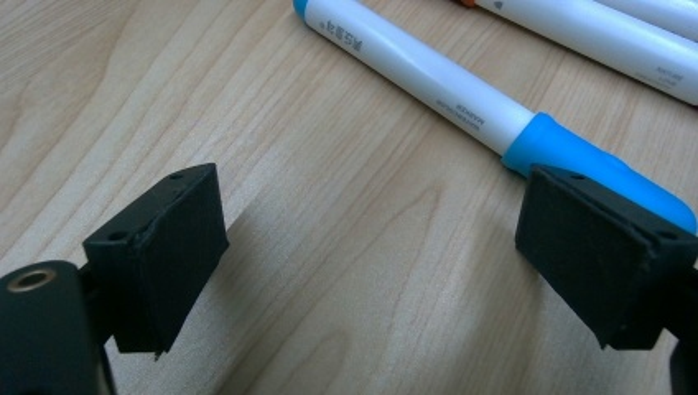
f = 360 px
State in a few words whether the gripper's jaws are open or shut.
Open, spread apart
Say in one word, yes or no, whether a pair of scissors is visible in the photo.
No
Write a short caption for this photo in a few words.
Robot gripper above markers on wood
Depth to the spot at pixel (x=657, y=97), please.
120 mm
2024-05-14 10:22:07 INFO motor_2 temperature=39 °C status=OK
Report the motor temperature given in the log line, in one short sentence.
The motor temperature is 39 °C.
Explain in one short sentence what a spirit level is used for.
A spirit level is used to check whether a surface is horizontal or vertical.
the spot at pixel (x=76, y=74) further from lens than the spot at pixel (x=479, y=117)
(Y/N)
Y
